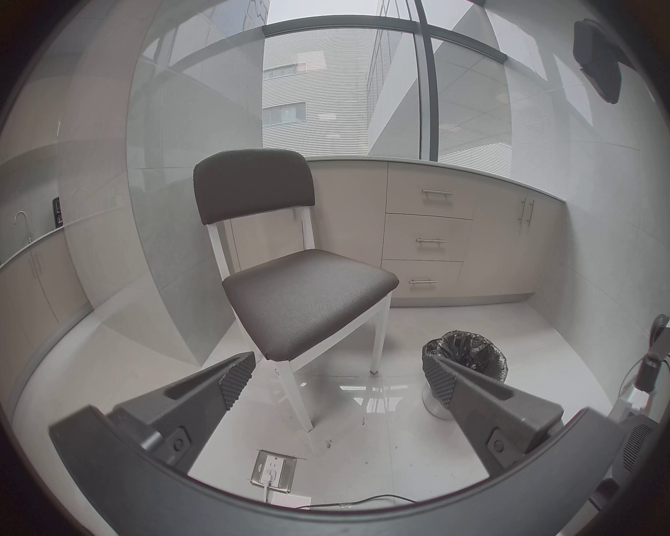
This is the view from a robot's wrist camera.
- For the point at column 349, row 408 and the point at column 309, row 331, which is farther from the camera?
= point at column 349, row 408
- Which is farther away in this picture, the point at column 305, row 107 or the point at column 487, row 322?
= point at column 305, row 107
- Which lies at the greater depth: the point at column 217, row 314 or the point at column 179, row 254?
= point at column 217, row 314
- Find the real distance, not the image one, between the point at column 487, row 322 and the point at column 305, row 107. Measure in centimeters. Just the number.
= 182.6
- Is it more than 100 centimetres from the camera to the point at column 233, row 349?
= No
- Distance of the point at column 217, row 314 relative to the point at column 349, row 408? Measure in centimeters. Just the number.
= 73.0
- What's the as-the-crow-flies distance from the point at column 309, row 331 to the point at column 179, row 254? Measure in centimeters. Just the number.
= 61.9
